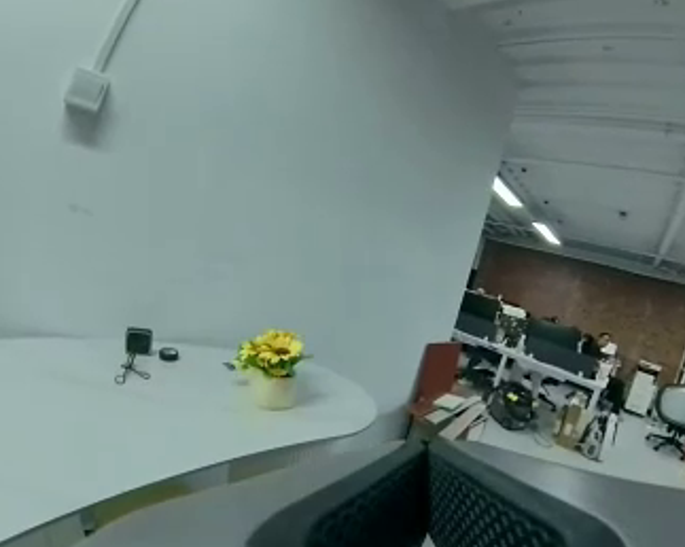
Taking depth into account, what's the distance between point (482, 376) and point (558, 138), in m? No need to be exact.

That's roughly 3.1 meters.

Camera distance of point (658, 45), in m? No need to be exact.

The camera is 0.9 meters from point (658, 45).

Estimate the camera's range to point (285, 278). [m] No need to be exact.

I'd estimate 1.1 meters.

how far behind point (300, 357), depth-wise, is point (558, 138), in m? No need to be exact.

It's 1.5 meters deeper.

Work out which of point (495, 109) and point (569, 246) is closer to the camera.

The closer one is point (495, 109).

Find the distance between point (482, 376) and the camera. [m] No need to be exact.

About 3.8 meters.

